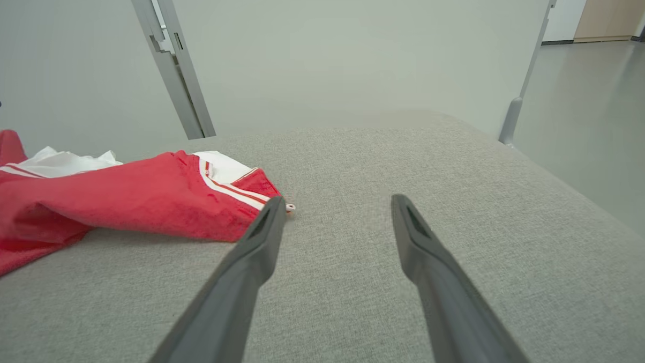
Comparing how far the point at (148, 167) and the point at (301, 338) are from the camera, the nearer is the point at (301, 338).
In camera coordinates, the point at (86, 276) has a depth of 216 mm.
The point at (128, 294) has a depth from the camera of 202 mm.
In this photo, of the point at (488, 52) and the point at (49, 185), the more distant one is the point at (488, 52).
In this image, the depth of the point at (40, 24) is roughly 533 mm.
